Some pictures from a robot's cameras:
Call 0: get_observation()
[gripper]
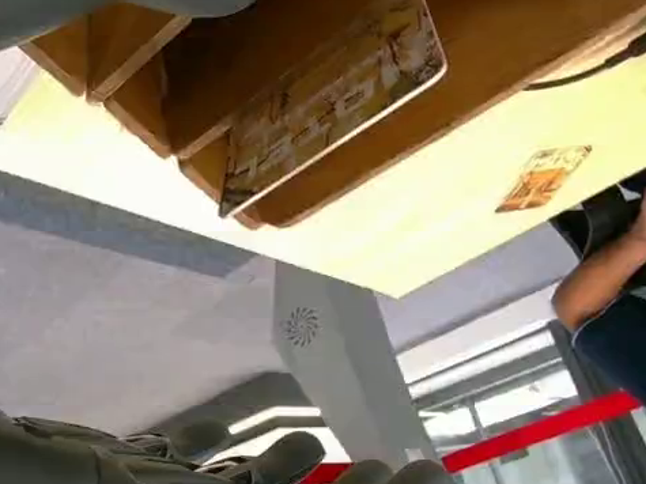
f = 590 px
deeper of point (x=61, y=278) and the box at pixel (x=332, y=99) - point (x=61, y=278)
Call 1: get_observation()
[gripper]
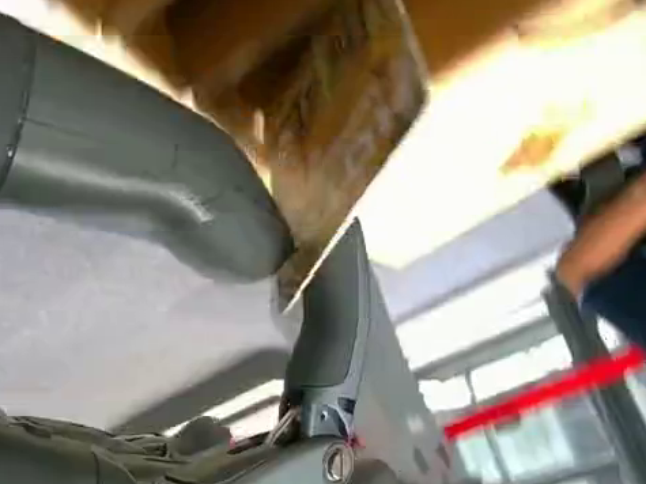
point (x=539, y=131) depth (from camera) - 46.4 centimeters
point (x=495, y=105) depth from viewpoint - 41.5 centimeters
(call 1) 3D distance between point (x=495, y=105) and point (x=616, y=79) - 9.2 centimeters
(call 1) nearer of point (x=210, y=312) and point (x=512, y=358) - point (x=210, y=312)
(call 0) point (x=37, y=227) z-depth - 158.0 centimeters
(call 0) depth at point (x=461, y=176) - 44.2 centimeters
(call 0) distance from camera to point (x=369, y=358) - 131.6 centimeters
